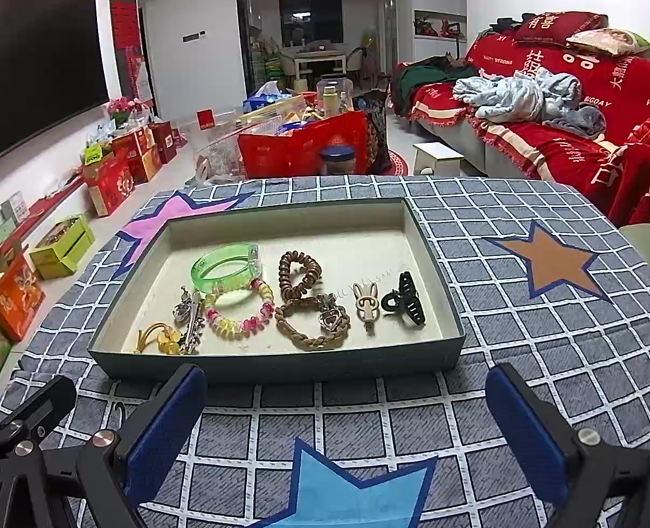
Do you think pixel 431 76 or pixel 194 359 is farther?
pixel 431 76

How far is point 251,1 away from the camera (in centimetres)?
425.0

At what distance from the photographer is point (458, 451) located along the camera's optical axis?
0.556 feet

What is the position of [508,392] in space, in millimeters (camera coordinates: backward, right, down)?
(-80, 52, 37)

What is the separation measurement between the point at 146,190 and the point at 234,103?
2.800 metres

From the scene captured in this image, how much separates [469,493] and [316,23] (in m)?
6.197

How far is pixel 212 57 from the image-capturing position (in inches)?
151.22

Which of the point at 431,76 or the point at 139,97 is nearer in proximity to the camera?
the point at 431,76

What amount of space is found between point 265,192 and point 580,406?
47.9 cm

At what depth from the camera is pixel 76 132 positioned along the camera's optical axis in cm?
198.3

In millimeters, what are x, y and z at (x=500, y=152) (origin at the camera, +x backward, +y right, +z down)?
(-1255, 766, -498)

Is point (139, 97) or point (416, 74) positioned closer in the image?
point (416, 74)

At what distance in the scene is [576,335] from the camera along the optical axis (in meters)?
0.223

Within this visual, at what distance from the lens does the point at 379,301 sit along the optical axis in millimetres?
280

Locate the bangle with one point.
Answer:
(226, 270)

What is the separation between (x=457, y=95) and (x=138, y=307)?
1.874m

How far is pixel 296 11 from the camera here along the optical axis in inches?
175.74

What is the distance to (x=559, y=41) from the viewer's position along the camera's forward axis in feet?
4.022

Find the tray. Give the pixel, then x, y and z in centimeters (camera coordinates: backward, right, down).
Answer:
[273,366], at (-21.0, -3.4, 6.7)
